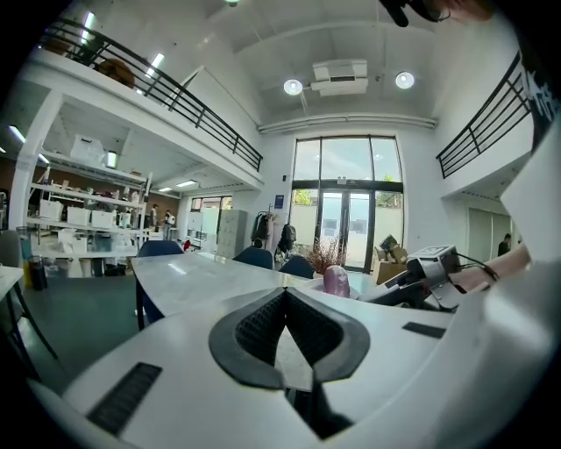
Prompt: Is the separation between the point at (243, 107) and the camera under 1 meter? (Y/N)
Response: N

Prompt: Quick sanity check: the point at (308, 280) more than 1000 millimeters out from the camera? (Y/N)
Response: N

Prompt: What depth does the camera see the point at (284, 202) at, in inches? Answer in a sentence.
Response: The point at (284, 202) lies at roughly 163.3 inches from the camera.

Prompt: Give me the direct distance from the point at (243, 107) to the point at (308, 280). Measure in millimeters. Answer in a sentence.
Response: The distance separating the point at (243, 107) and the point at (308, 280) is roughly 5034 millimeters.

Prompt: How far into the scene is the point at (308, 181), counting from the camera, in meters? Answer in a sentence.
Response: The distance from the camera to the point at (308, 181) is 4.120 meters.

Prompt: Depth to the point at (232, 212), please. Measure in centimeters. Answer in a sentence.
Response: The depth of the point at (232, 212) is 432.8 centimeters.

